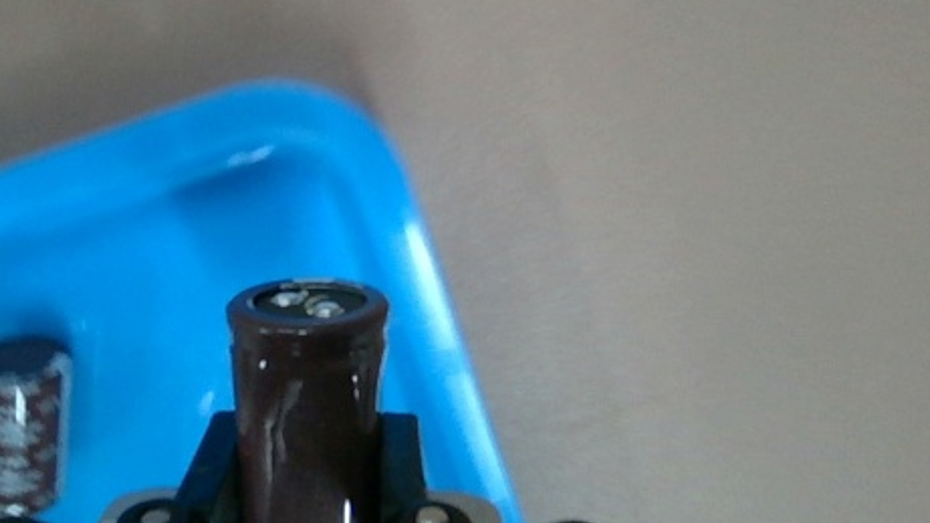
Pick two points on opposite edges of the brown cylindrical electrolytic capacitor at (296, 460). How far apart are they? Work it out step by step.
Real span ≈ 2.4 cm
Edges: (241, 460), (378, 460)
Apparent span = 378 - 241 = 137 px
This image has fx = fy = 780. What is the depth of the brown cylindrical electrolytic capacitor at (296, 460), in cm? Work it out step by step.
Distance from the camera = focal length · real span / apparent span = 780 · 2.4 / 137 = 13.7 cm
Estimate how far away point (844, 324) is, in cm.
25.0
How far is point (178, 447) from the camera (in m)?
0.25
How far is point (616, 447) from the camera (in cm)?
26.0
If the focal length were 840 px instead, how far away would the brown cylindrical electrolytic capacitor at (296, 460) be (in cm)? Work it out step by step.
Distance from the camera = focal length · real span / apparent span = 840 · 2.4 / 137 = 14.7 cm
